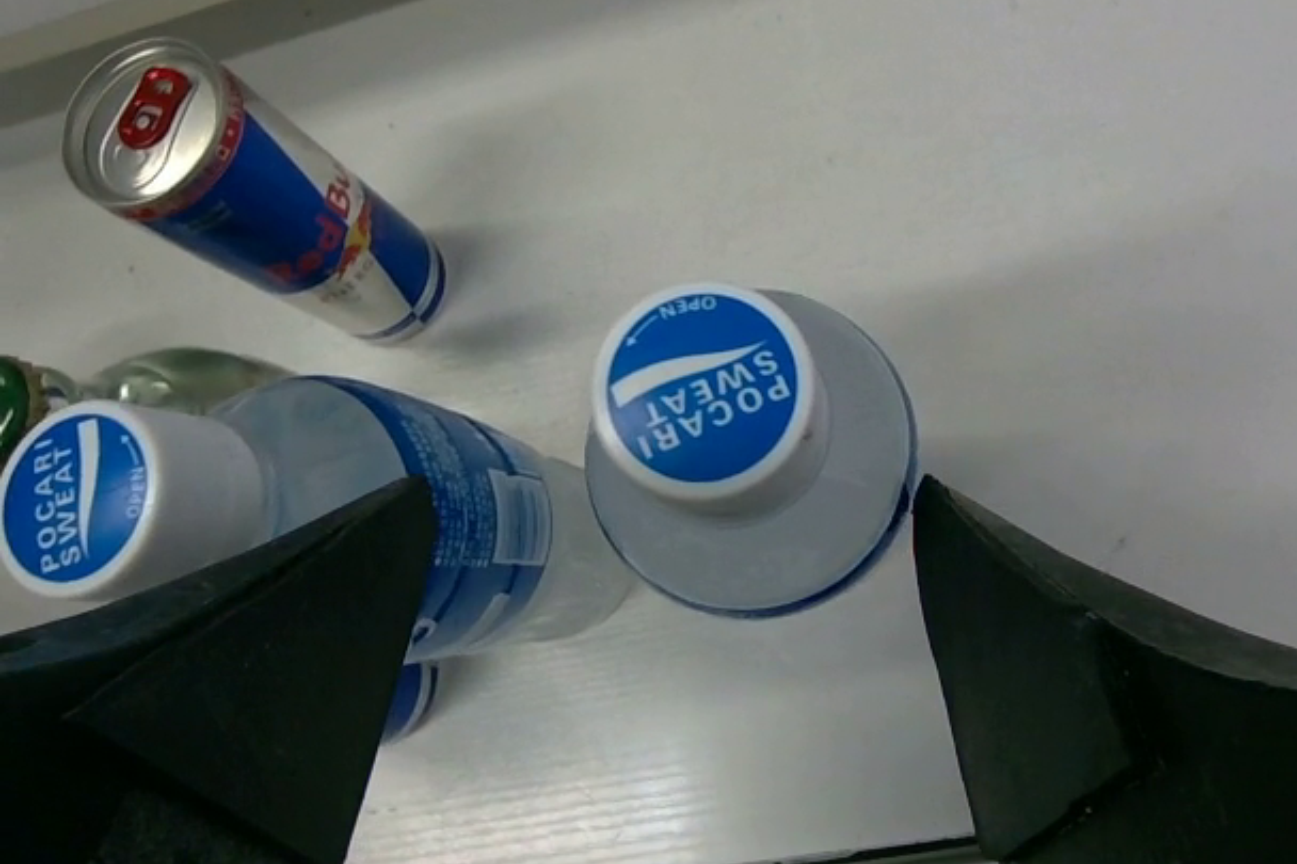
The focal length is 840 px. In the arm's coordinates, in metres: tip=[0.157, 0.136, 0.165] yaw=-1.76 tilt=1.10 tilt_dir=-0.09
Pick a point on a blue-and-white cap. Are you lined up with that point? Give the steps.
Blue-and-white cap: at (709, 393)
Spot straight below the gripper: (670, 505)
Gap right in the picture ≈ 0.017 m
Gap up in the picture ≈ 0.009 m
Picture right, in the arm's axes = (cos(yaw), sin(yaw)) = (cos(-1.76), sin(-1.76)) = (-0.188, -0.982)
Picture up, in the arm's axes = (-sin(yaw), cos(yaw)) = (0.982, -0.188)
Move = gap right × picture right + gap up × picture up = 0.017 × (-0.188, -0.982) + 0.009 × (0.982, -0.188) = (0.006, -0.018) m
Target = tip + move = (0.157, 0.136) + (0.006, -0.018) = (0.163, 0.118) m
Length of the move = √(0.006² + (-0.018)²) = 0.019 m
Lined up (within 0.02 m)? 0.019 < 0.02, so yes
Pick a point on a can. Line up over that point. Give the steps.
Can: at (167, 139)
Spot straight below the gripper: (670, 505)
Gap right in the picture ≈ -0.149 m
Gap up in the picture ≈ 0.105 m
Picture right, in the arm's axes = (cos(yaw), sin(yaw)) = (cos(-1.76), sin(-1.76)) = (-0.188, -0.982)
Picture up, in the arm's axes = (-sin(yaw), cos(yaw)) = (0.982, -0.188)
Move = gap right × picture right + gap up × picture up = -0.149 × (-0.188, -0.982) + 0.105 × (0.982, -0.188) = (0.131, 0.127) m
Target = tip + move = (0.157, 0.136) + (0.131, 0.127) = (0.288, 0.263) m
Length of the move = √(0.131² + 0.127²) = 0.182 m
Lined up before moving (within 0.02 m)? 0.182 ≥ 0.02, so no
